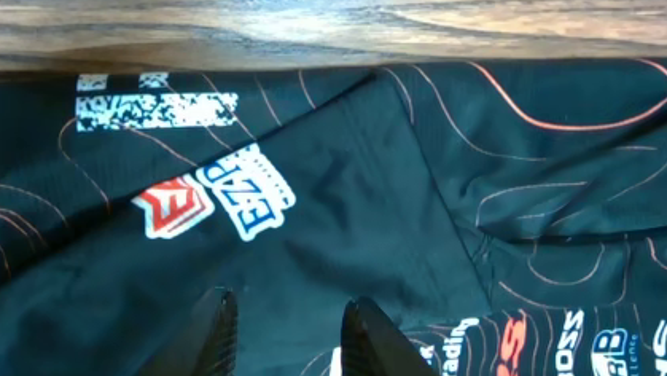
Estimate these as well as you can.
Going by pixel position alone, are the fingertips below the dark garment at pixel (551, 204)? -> yes
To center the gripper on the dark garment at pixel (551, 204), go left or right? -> right
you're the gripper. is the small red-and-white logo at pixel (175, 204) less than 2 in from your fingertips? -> no
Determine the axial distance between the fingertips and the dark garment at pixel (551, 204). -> ~10.9 cm
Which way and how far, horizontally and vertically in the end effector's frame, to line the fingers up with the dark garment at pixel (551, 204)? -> 10.8 cm right; 4.9 cm down
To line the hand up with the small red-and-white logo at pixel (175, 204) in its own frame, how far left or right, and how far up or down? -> 4.0 cm left; 3.0 cm down
